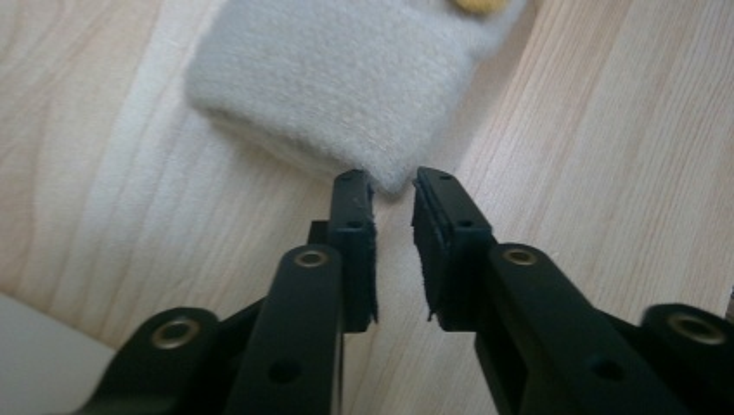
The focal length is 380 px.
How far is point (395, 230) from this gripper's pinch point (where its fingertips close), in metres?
0.032

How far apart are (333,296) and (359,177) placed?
43 mm

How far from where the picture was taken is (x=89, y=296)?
4.78 inches

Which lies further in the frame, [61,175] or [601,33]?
[601,33]

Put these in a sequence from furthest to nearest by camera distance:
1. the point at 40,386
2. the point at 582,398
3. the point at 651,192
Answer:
1. the point at 651,192
2. the point at 40,386
3. the point at 582,398

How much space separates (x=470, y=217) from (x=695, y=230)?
13.0 centimetres

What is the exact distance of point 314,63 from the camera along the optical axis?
106 mm

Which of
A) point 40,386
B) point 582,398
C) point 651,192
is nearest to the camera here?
point 582,398

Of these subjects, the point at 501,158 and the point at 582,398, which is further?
the point at 501,158

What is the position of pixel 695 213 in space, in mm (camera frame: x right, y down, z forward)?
(133, 2, 152)

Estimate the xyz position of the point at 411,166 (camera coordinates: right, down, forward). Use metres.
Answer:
(0.012, -0.011, 0.103)

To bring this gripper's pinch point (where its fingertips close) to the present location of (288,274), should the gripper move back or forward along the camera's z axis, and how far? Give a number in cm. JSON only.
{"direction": "back", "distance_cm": 3.7}

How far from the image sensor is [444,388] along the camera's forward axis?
130mm

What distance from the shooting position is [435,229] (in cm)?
8.6

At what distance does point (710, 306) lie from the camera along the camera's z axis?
147 millimetres

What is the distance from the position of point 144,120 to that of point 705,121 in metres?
0.224

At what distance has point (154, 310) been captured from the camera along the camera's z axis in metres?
0.123

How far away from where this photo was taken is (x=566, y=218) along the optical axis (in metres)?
0.145

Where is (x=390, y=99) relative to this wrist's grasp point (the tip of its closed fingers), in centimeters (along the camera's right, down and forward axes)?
(0.2, -2.7, 0.0)

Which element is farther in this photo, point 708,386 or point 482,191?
point 482,191

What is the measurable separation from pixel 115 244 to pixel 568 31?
19.3 cm

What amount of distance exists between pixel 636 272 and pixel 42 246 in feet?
0.698

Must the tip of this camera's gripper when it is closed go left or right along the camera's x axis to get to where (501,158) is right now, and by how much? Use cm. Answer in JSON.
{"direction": "right", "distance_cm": 4.7}

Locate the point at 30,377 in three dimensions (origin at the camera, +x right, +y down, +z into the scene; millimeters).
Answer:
(-102, 52, 113)

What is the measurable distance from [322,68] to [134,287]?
0.094 m

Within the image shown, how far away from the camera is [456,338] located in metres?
0.133

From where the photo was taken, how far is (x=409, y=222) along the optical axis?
137 millimetres
